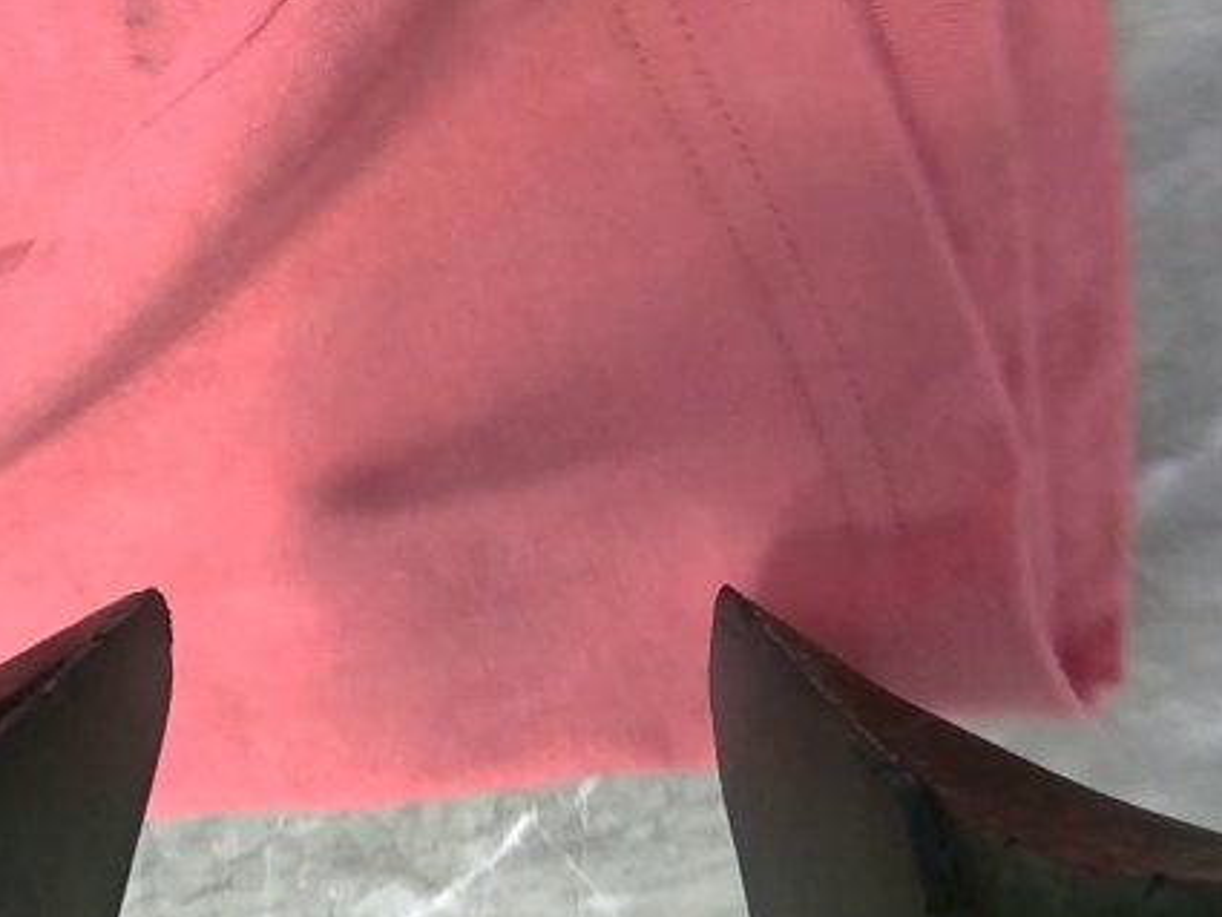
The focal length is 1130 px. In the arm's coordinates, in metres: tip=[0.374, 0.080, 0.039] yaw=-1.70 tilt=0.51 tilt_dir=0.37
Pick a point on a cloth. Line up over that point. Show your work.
Cloth: at (424, 237)
Going straight down, the gripper lands at: (482, 540)
Offset right in the picture ≈ -0.009 m
Offset up in the picture ≈ 0.045 m
Picture right, in the arm's axes = (cos(yaw), sin(yaw)) = (cos(-1.70), sin(-1.70)) = (-0.129, -0.992)
Picture up, in the arm's axes = (-sin(yaw), cos(yaw)) = (0.992, -0.129)
Move = offset right × picture right + offset up × picture up = -0.009 × (-0.129, -0.992) + 0.045 × (0.992, -0.129) = (0.046, 0.003) m
Target = tip + move = (0.374, 0.080) + (0.046, 0.003) = (0.420, 0.083) m
Length of the move = √(0.046² + 0.003²) = 0.046 m
Lined up before the move (within 0.02 m)? 0.046 ≥ 0.02, so no
